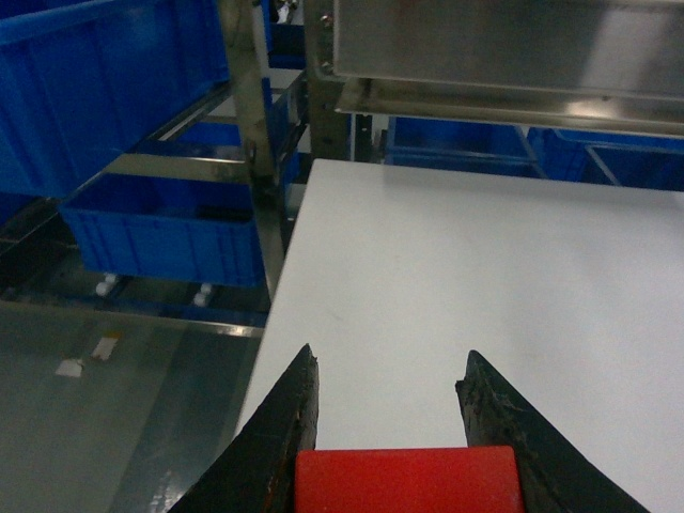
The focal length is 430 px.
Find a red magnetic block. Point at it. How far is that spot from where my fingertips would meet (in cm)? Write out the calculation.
Where the fingertips would meet: at (388, 363), depth ≈ 10.1 cm
Red magnetic block: at (406, 481), depth ≈ 6.3 cm
Ahead = object depth - fingertip depth = 6.3 - 10.1 = -3.8 cm
Right of the fingertips ≈ -0.1 cm
Down from the fingertips ≈ 0.9 cm
Total distance = √(ahead² + right² + down²) = √((-3.8)² + (-0.1)² + 0.9²) = 3.9 cm
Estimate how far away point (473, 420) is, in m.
0.091
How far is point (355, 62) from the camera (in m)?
0.345
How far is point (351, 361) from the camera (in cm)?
30.9
